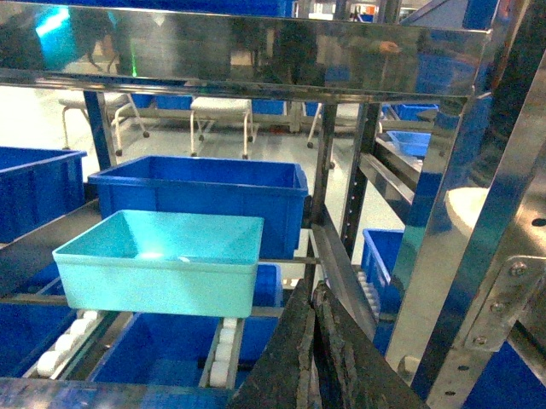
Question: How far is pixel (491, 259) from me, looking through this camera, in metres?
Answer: 0.300

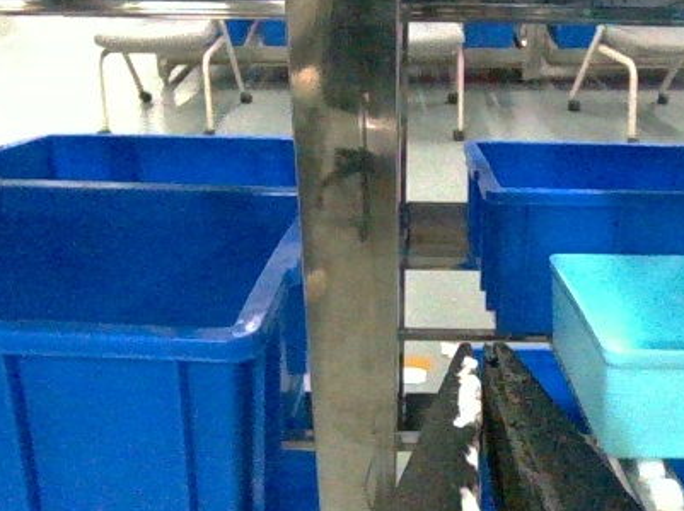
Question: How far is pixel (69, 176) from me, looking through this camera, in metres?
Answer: 1.126

